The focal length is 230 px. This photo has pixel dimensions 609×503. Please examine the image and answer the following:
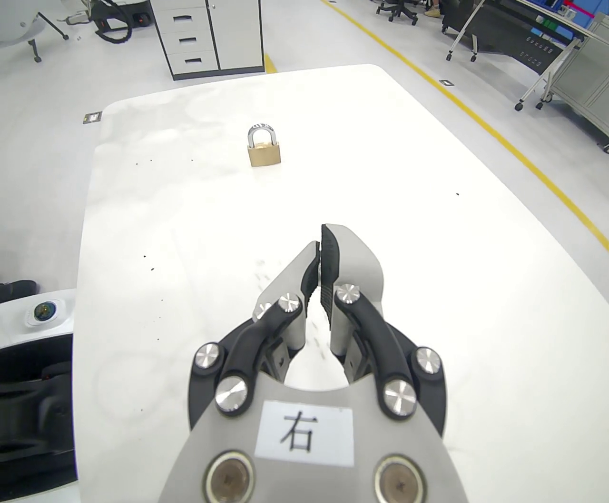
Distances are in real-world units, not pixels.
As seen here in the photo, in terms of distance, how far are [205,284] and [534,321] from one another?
0.359 m

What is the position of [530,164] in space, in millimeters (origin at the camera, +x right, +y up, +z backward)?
(1581, 542, -1537)

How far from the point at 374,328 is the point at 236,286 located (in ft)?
0.646

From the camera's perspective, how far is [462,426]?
184mm

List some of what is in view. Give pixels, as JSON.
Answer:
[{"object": "drawer cabinet", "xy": [210, 38]}]

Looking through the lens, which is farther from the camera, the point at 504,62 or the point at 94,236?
the point at 504,62

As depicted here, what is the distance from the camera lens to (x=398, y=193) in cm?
32.2

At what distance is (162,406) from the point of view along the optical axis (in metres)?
0.185

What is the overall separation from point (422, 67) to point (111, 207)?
299.2 centimetres

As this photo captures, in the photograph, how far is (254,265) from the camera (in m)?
0.256

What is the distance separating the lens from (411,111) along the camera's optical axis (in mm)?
436

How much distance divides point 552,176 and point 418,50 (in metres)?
2.081

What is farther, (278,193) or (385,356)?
(278,193)

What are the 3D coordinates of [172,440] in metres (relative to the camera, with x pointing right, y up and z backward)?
(-0.111, -0.165, -0.173)

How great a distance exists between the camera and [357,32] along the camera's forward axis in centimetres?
271.7

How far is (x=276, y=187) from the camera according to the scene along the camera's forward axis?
1.047 feet

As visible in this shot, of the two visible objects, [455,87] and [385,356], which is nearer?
[385,356]

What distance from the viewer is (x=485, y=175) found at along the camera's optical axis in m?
0.351
